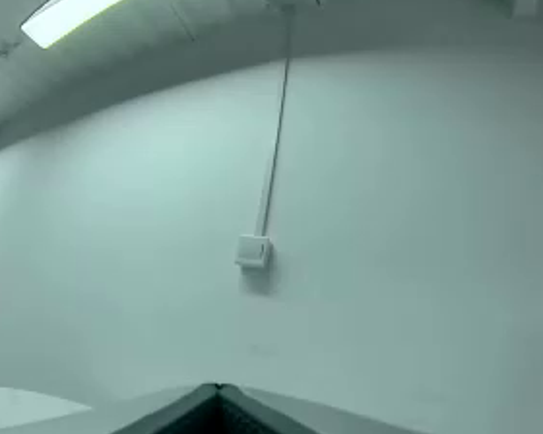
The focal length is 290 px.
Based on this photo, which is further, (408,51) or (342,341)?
(408,51)

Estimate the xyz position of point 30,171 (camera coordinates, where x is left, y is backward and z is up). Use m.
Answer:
(1.590, -1.547, 0.346)

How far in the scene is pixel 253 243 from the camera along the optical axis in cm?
80.8

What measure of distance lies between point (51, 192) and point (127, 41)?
3.302 feet

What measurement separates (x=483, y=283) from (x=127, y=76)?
1.932m

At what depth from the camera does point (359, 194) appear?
0.828 m

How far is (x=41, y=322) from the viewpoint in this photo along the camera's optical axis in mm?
991

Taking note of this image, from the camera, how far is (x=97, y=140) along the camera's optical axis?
4.497 ft

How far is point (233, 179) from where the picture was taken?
97.9cm

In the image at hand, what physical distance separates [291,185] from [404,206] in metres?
0.328

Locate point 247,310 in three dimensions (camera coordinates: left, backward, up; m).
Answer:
(0.063, -0.780, -0.260)

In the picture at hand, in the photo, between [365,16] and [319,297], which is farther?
[365,16]

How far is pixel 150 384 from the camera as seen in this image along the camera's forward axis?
754 mm

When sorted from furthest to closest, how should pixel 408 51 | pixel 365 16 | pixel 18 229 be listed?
pixel 18 229 → pixel 365 16 → pixel 408 51

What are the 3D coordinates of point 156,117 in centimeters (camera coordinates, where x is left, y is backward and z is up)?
(52.6, -127.1, 47.9)

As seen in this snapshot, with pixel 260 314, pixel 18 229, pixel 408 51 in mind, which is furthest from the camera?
pixel 18 229

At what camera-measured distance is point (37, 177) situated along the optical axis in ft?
4.833

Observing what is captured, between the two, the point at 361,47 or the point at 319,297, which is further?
the point at 361,47

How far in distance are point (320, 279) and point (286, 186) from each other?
307mm

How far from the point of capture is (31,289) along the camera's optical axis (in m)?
1.093

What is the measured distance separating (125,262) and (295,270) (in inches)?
24.93

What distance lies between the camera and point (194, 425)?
0.083 meters

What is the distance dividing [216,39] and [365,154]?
1.046 metres
